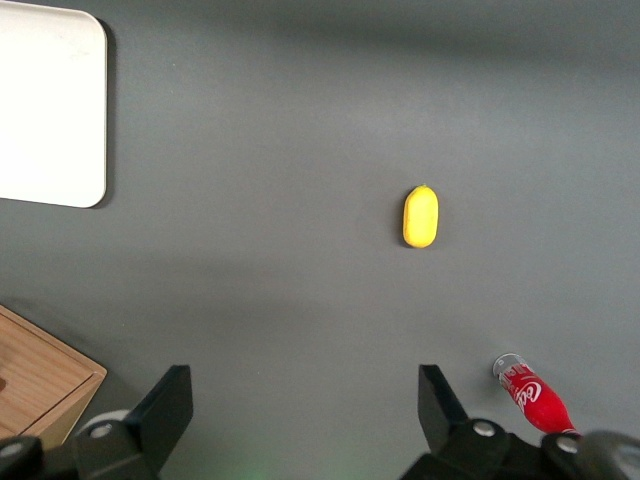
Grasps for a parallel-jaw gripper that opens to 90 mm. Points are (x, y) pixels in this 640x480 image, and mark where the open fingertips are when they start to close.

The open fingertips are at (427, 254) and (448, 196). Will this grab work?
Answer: No

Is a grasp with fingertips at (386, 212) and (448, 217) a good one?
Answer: Yes

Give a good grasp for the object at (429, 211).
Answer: [[394, 215], [440, 215]]

